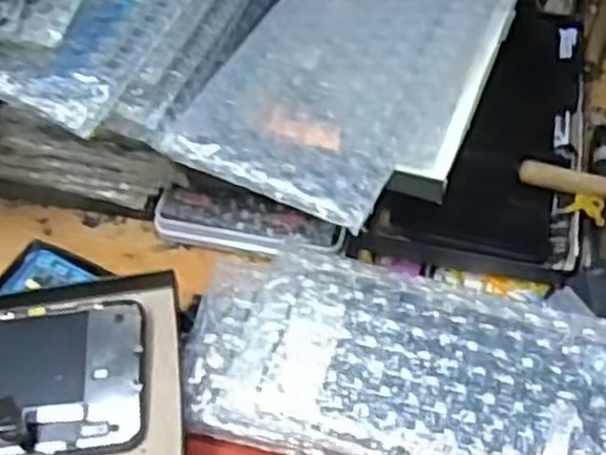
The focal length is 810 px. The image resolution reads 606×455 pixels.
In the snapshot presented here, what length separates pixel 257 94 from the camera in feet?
1.121

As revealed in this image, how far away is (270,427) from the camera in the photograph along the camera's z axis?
331mm

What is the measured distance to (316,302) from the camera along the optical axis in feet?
1.171

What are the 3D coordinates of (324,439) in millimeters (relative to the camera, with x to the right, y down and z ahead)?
(8, 85, 323)

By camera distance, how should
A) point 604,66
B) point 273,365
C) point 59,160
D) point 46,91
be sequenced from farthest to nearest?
1. point 604,66
2. point 59,160
3. point 273,365
4. point 46,91

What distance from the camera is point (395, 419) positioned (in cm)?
32.3

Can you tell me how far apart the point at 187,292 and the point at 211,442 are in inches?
3.08

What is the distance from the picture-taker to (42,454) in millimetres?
331

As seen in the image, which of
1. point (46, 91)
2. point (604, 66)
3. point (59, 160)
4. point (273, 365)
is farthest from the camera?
point (604, 66)

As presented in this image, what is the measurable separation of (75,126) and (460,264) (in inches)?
7.50

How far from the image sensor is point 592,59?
0.468 metres

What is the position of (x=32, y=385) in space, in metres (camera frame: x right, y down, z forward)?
(-0.118, 0.069, 0.348)

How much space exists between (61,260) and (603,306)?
0.255 meters

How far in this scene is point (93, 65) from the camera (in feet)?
1.052

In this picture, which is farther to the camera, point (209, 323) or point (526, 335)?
point (209, 323)

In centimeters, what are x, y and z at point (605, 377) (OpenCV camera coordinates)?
(12.0, 6.0, 32.7)

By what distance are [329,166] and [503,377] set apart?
4.34 inches

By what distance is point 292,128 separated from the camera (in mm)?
330

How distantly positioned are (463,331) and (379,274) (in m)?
0.044

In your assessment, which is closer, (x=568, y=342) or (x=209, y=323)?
(x=568, y=342)

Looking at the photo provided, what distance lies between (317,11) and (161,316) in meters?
0.155

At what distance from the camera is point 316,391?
13.18 inches

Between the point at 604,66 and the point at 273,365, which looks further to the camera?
the point at 604,66
